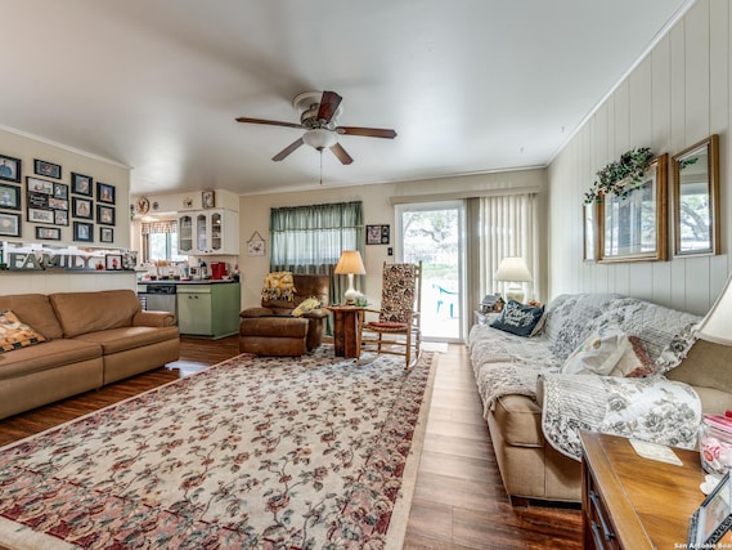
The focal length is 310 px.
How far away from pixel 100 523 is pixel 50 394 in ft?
5.81

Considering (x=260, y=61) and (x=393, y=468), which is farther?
(x=260, y=61)

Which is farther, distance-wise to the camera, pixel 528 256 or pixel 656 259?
pixel 528 256

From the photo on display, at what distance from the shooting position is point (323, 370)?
327 cm

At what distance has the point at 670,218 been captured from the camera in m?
1.74

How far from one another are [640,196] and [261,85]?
8.88ft

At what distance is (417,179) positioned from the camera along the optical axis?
4.58 metres

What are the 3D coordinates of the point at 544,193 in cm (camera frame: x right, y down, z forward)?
(237, -107, 402)

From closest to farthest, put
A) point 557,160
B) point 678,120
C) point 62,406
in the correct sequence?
point 678,120, point 62,406, point 557,160

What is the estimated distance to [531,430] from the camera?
1410 mm

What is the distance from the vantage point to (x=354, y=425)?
83.8 inches

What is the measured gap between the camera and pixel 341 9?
63.3 inches

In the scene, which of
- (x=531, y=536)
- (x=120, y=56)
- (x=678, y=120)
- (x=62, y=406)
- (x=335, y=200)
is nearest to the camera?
(x=531, y=536)

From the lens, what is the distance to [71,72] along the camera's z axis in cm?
215

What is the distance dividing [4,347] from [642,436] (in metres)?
4.13

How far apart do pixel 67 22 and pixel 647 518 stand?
3.10 meters

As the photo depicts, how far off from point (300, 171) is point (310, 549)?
4.03 meters

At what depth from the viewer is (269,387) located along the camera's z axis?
282 cm

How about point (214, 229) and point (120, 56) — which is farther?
point (214, 229)

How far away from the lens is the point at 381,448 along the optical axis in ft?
6.11

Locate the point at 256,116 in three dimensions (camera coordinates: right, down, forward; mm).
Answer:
(-953, -1386, 2729)

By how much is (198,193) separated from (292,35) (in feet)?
14.2

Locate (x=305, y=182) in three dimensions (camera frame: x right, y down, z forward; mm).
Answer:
(-932, -1440, 4825)
